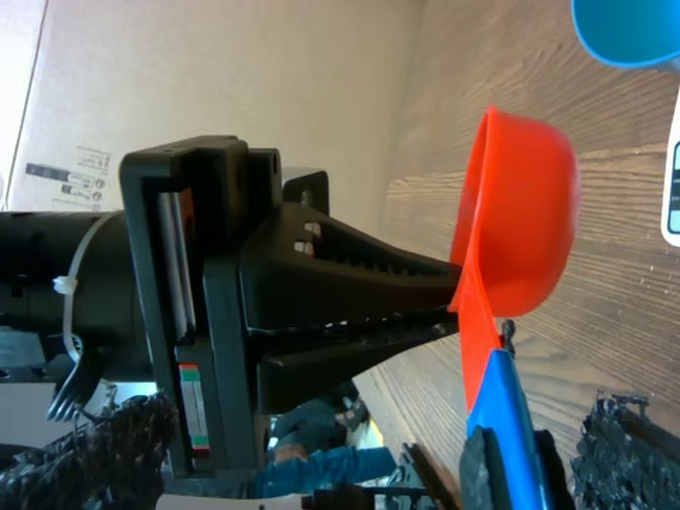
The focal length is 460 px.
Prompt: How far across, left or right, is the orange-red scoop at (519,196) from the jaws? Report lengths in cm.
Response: Close to 3.5 centimeters to the right.

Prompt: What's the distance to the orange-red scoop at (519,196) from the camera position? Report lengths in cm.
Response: Somewhere near 11.8 centimeters.

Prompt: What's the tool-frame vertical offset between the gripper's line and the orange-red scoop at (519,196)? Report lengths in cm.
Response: That's 3.5 centimeters up, gripper frame.

